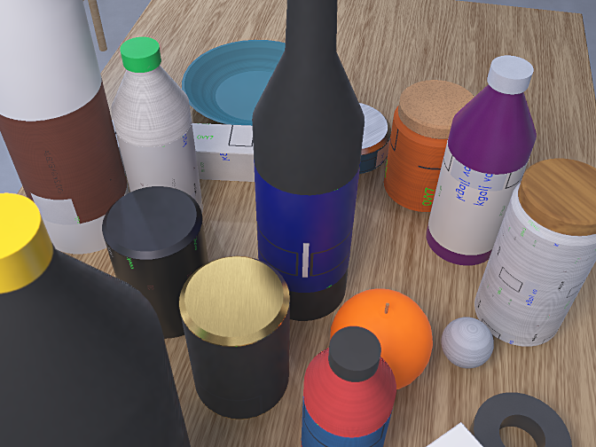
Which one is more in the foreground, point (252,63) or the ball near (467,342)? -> ball near (467,342)
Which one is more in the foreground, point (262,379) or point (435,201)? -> point (262,379)
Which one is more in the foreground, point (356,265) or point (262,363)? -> point (262,363)
